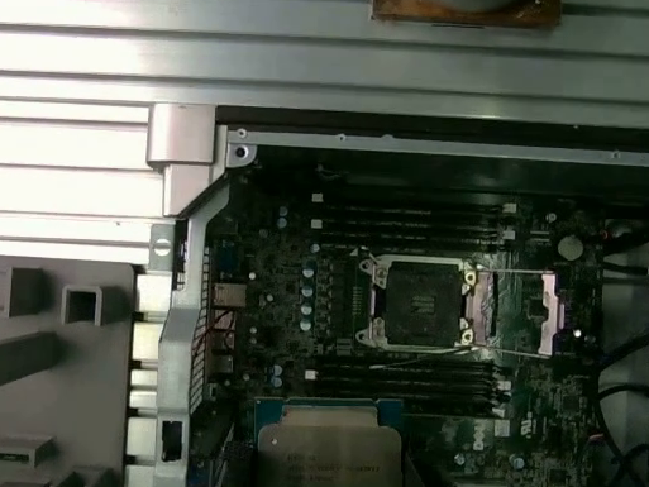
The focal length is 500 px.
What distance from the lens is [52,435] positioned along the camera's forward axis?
1.287 feet

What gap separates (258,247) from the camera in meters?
0.40

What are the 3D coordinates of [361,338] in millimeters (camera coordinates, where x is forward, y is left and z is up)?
(394, -28, -75)

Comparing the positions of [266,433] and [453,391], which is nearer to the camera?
[266,433]

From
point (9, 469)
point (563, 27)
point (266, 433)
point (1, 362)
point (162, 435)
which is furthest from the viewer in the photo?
point (563, 27)

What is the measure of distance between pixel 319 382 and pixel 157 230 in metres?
0.19

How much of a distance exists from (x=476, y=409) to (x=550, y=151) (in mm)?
225

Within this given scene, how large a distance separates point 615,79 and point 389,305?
27.7 cm

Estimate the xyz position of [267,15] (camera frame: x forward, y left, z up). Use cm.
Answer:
(43.1, 4.9, 19.3)

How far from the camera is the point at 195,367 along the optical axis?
260mm

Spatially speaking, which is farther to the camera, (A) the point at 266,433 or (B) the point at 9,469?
(B) the point at 9,469

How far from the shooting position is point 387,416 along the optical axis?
0.16 m

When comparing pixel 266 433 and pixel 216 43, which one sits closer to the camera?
pixel 266 433

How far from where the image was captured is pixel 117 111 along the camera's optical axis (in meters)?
0.42

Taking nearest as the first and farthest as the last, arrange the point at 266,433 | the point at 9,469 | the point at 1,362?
the point at 266,433
the point at 1,362
the point at 9,469

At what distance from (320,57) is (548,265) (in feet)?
0.83

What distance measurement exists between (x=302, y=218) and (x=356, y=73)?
13.7cm

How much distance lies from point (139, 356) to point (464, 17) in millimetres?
391

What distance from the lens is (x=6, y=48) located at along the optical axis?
41.7 centimetres

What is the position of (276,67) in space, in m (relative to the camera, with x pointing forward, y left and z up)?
(0.429, 0.041, 0.148)

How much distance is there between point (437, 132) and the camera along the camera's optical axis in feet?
0.84

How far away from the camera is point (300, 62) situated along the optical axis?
1.411ft

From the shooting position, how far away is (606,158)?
258 mm
